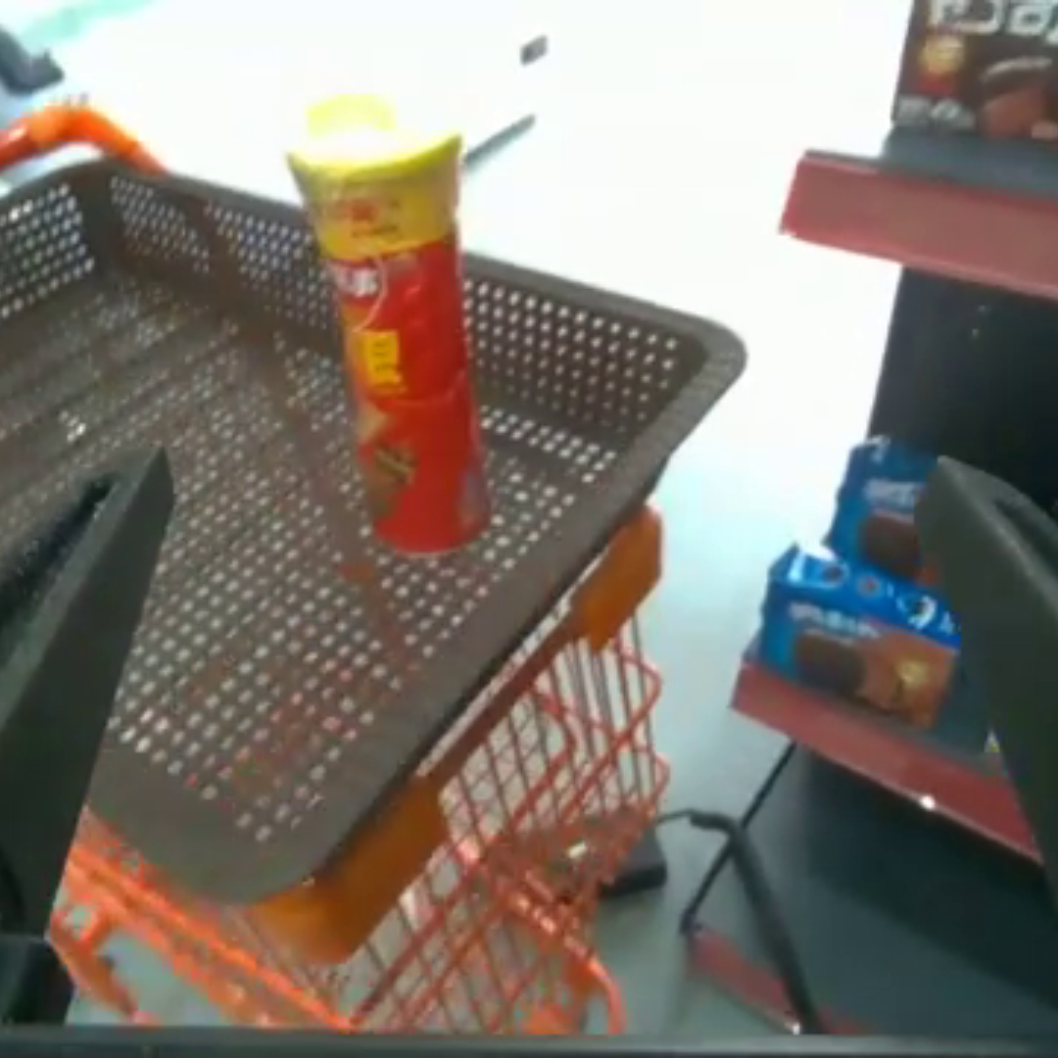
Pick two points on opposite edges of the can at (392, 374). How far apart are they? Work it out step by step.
Real span ≈ 20.7 cm
Opposite edges: (370, 98), (407, 549)
Span in the image = √((407 − 370)² + (549 − 98)²) = 453 px
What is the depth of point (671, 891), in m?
1.112
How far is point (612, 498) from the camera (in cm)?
44.3
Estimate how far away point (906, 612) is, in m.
0.665
